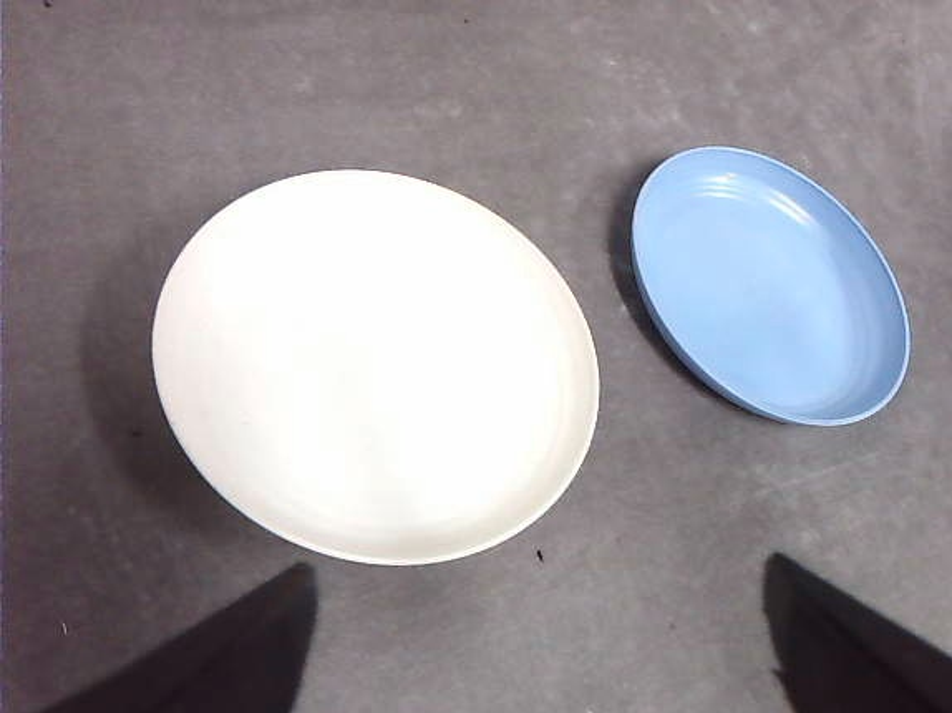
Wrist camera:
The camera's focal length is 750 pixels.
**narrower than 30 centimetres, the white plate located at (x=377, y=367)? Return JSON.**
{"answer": true}

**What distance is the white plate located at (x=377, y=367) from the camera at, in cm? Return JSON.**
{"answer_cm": 37.0}

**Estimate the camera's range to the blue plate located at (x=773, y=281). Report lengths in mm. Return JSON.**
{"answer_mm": 503}

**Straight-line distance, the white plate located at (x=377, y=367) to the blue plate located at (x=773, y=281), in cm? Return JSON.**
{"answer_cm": 27.8}

